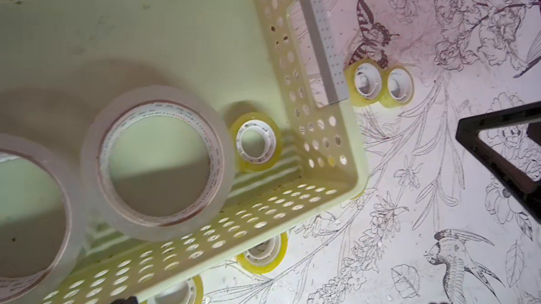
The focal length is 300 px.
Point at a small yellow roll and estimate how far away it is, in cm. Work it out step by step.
Pixel: (254, 124)
Edge pixels: (251, 112), (262, 170)
Apparent span = √((262 - 251)² + (170 - 112)²) = 59 px
Real span ≈ 4.9 cm
Distance from the camera = focal length × real span / apparent span = 300 × 4.9 / 59 = 24.9 cm
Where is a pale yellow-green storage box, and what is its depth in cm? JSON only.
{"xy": [43, 2], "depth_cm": 22.5}
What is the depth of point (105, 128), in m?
0.20
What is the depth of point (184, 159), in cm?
25.5
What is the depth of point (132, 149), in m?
0.24
